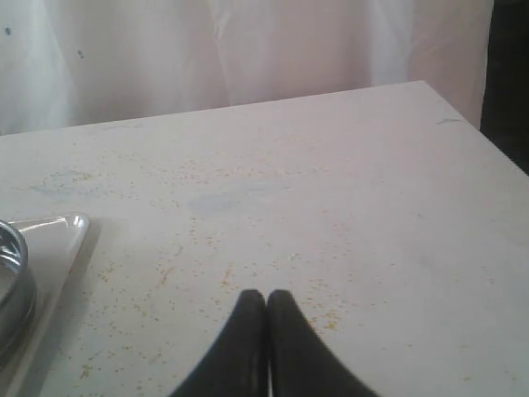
### Would taping a card over the left half of the image leave the tray at column 65, row 233 mostly uncovered?
no

### If the tray at column 65, row 233 must leave the photo by the nearest side, which way does it travel, left or right?
left

